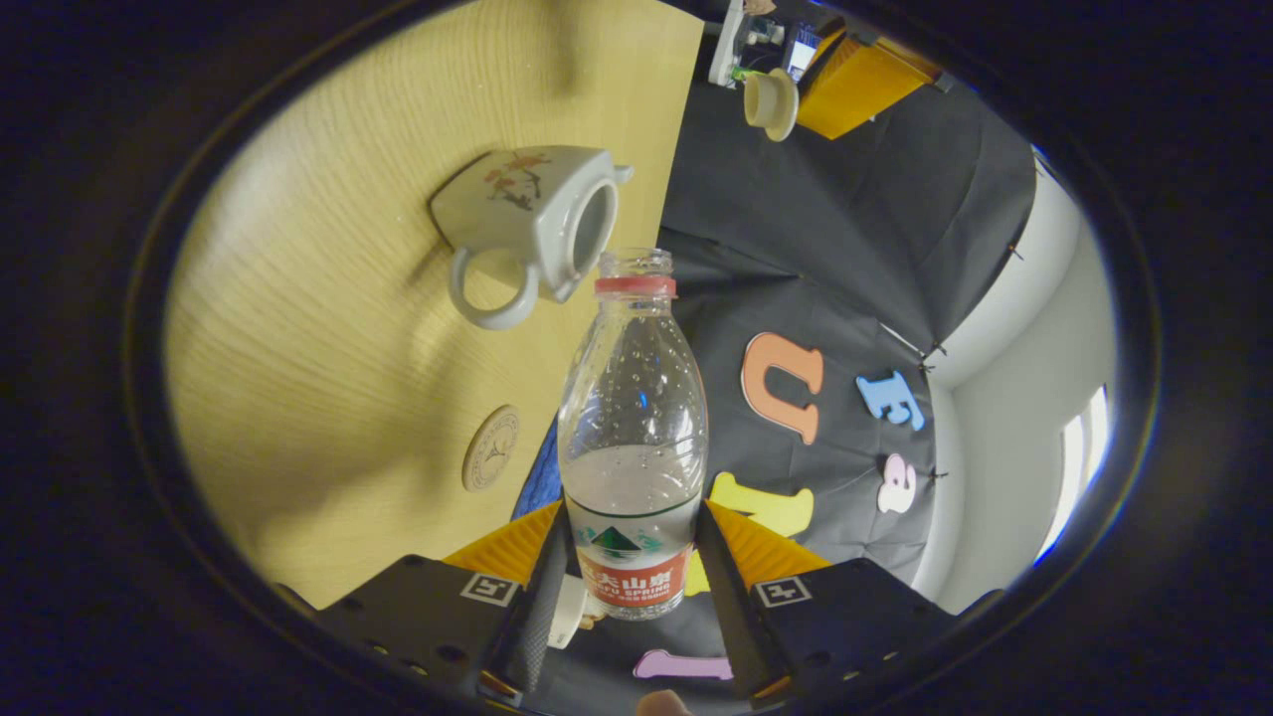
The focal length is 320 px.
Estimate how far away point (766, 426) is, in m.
0.804
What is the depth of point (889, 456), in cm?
86.4
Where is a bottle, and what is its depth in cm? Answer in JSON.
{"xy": [634, 406], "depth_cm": 11.2}
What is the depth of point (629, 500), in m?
0.111
